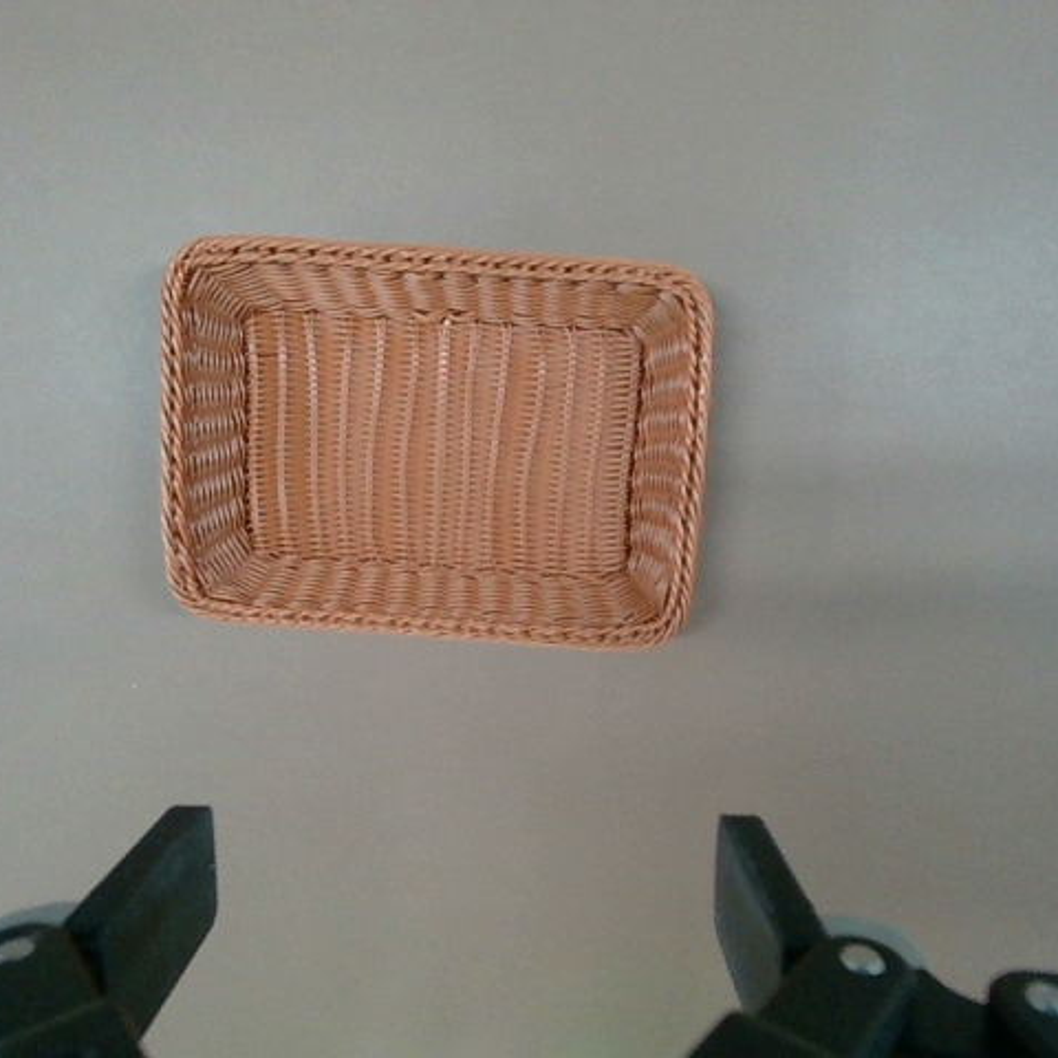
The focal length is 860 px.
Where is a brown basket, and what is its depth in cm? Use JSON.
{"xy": [433, 441], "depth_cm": 59.8}
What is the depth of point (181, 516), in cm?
55.5
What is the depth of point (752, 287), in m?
0.58
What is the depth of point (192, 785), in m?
0.65
